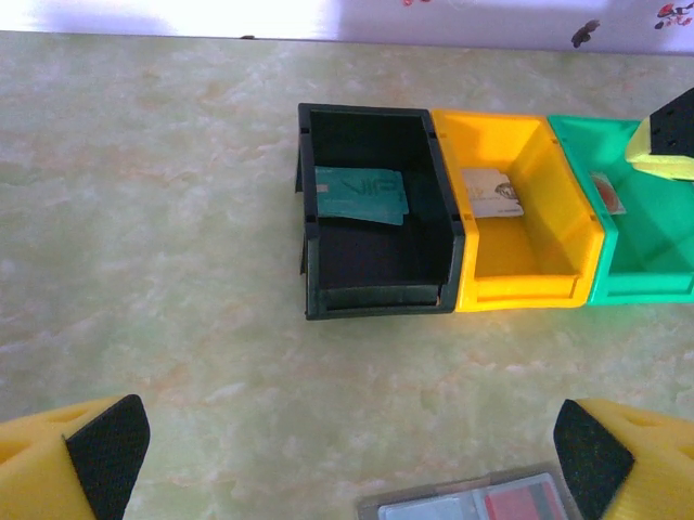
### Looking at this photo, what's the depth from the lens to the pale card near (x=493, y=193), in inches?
17.2

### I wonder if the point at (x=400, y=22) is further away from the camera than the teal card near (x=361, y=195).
Yes

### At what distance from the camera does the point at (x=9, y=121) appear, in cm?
40.9

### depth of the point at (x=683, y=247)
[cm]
39.7

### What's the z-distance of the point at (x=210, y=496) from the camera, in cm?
27.8

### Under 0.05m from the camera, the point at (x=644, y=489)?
No

